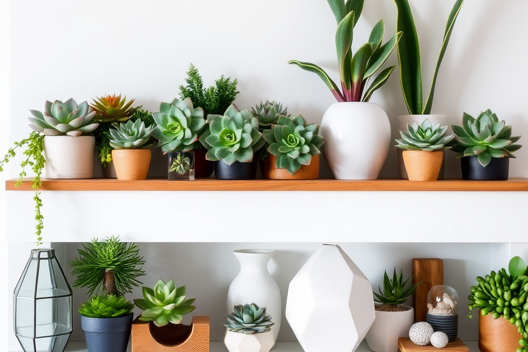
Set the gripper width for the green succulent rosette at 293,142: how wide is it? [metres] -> About 0.12 metres
